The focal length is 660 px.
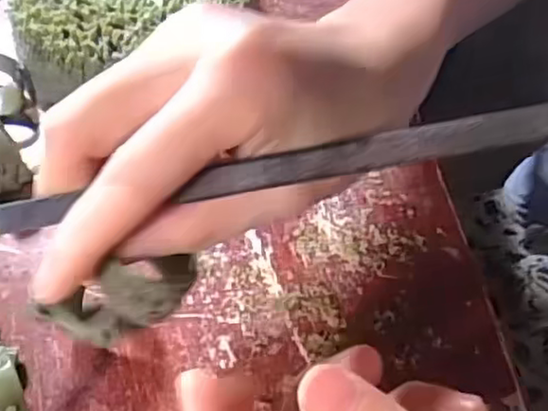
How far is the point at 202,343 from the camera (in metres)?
0.234

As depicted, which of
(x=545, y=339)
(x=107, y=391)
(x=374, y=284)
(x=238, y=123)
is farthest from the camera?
(x=545, y=339)

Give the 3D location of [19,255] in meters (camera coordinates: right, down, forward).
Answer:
(-0.096, 0.019, 0.248)

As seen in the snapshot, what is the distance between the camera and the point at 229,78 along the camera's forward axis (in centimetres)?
15.8

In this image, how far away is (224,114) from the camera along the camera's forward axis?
0.528 ft

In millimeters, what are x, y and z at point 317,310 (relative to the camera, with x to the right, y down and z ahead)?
(16, 38, 242)

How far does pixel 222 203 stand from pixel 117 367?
0.083 meters

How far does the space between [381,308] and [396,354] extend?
0.018 m

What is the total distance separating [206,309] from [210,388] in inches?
3.27

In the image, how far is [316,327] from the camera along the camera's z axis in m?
0.239

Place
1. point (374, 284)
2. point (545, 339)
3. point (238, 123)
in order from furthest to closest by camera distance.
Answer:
point (545, 339) → point (374, 284) → point (238, 123)

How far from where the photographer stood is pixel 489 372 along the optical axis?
0.769 feet

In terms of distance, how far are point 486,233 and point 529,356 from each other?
0.099 m

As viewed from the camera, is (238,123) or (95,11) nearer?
(238,123)

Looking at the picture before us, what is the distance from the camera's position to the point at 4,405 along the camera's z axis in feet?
0.631

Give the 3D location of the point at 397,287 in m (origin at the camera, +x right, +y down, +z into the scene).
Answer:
(0.046, 0.031, 0.250)

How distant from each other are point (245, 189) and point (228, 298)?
74 mm

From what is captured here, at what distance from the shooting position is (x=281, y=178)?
181 millimetres

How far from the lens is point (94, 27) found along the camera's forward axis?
0.252 meters

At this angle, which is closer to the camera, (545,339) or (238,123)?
(238,123)

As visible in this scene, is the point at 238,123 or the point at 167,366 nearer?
the point at 238,123

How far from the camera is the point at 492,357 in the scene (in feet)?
0.778

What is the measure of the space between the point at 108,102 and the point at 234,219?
0.152ft
